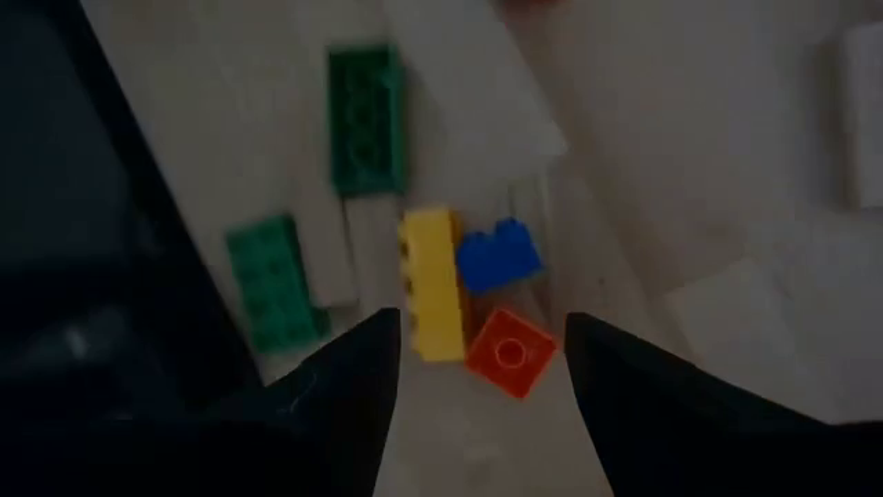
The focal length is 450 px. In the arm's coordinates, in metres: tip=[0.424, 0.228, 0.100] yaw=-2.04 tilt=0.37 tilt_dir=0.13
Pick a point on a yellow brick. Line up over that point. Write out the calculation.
Yellow brick: at (431, 282)
Going straight down, the gripper lands at: (511, 284)
Error right in the image: about -0.034 m
Error up in the image: about 0.000 m
Image right, in the arm's axes = (cos(yaw), sin(yaw)) = (cos(-2.04), sin(-2.04)) = (-0.452, -0.892)
Image up, in the arm's axes = (-sin(yaw), cos(yaw)) = (0.892, -0.452)
Move = error right * image right + error up * image up = -0.034 * (-0.452, -0.892) + 0.000 * (0.892, -0.452) = (0.015, 0.030) m
New position = tip + move = (0.424, 0.228) + (0.015, 0.030) = (0.439, 0.258) m
Distance to move = sqrt(0.015^2 + 0.030^2) = 0.034 m
Lined up already (within 0.02 m)? 0.034 >= 0.02, so no
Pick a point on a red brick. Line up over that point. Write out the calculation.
Red brick: at (511, 349)
Going straight down, the gripper lands at: (511, 284)
Error right in the image: about 0.000 m
Error up in the image: about -0.030 m
Image right, in the arm's axes = (cos(yaw), sin(yaw)) = (cos(-2.04), sin(-2.04)) = (-0.452, -0.892)
Image up, in the arm's axes = (-sin(yaw), cos(yaw)) = (0.892, -0.452)
Move = error right * image right + error up * image up = 0.000 * (-0.452, -0.892) + (-0.030) * (0.892, -0.452) = (-0.027, 0.014) m
New position = tip + move = (0.424, 0.228) + (-0.027, 0.014) = (0.397, 0.242) m
Distance to move = sqrt((-0.027)^2 + 0.014^2) = 0.030 m
Lined up already (within 0.02 m)? 0.030 >= 0.02, so no
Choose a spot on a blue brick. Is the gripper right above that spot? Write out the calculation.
Blue brick: at (497, 256)
Going straight down, the gripper lands at: (511, 284)
Error right in the image: about -0.006 m
Error up in the image: about 0.012 m
Image right, in the arm's axes = (cos(yaw), sin(yaw)) = (cos(-2.04), sin(-2.04)) = (-0.452, -0.892)
Image up, in the arm's axes = (-sin(yaw), cos(yaw)) = (0.892, -0.452)
Move = error right * image right + error up * image up = -0.006 * (-0.452, -0.892) + 0.012 * (0.892, -0.452) = (0.013, 0.000) m
New position = tip + move = (0.424, 0.228) + (0.013, 0.000) = (0.437, 0.228) m
Distance to move = sqrt(0.013^2 + 0.000^2) = 0.013 m
Lined up (within 0.02 m)? 0.013 < 0.02, so yes
